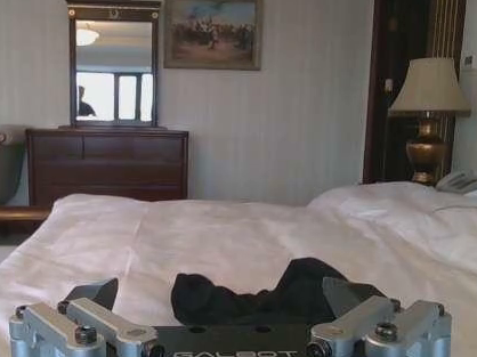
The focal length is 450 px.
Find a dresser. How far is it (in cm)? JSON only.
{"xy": [138, 163], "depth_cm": 327.9}
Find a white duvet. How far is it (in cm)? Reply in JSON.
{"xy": [406, 240], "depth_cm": 122.7}
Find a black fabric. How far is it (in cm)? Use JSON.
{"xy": [298, 300], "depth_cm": 65.1}
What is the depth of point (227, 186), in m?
3.853
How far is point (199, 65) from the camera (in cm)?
369.6
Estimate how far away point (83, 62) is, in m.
3.579
